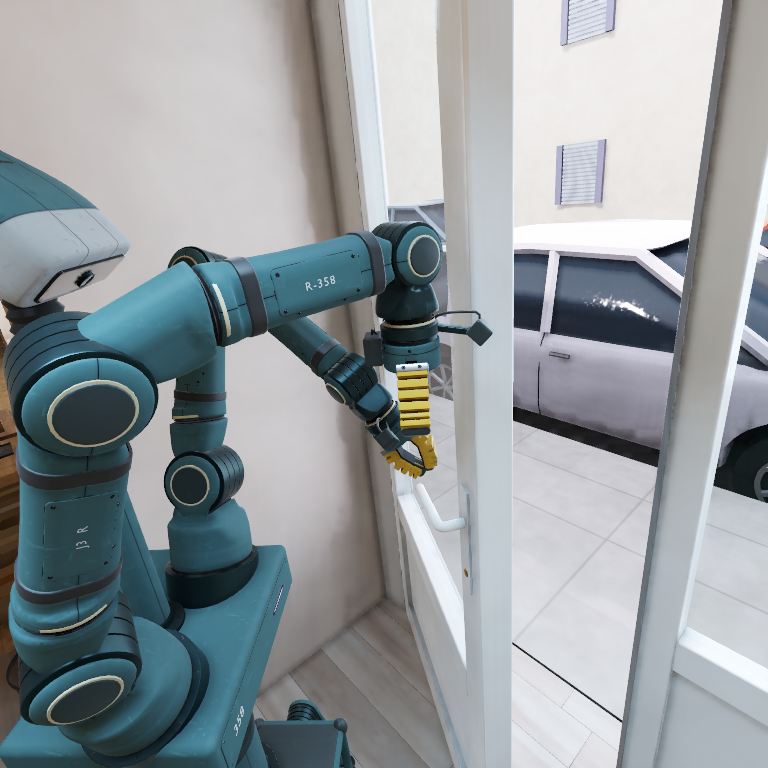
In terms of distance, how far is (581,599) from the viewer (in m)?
1.898

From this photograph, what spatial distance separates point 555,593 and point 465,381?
1.617 metres

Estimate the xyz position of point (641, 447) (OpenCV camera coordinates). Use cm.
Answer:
(174.3, 43.0, 321.7)

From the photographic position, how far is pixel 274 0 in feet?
3.843

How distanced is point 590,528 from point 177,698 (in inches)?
82.19

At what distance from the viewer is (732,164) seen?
2.293 feet

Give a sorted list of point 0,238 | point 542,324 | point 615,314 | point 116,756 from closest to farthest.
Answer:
point 0,238 → point 116,756 → point 615,314 → point 542,324

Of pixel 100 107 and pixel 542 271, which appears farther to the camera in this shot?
pixel 542 271

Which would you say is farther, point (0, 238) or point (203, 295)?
point (0, 238)

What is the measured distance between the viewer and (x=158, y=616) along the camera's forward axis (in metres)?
0.755

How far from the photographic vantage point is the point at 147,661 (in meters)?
0.599

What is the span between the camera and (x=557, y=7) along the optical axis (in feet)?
27.257

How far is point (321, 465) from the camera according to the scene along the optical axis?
1.606m

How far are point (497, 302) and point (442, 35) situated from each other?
32.2 centimetres

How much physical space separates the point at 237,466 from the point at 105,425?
54.1 centimetres

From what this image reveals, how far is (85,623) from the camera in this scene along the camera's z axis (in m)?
0.474

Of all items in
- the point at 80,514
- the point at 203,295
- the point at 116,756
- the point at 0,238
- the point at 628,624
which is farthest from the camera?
the point at 628,624

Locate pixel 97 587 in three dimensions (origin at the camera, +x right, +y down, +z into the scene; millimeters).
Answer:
(-282, 200, 467)

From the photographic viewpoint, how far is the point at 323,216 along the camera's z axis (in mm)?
1398

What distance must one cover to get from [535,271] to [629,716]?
244.8cm

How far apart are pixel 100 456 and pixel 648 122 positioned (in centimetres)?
979.8

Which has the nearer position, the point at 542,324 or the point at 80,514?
the point at 80,514

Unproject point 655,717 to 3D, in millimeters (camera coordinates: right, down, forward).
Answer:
(651, 799, 1139)
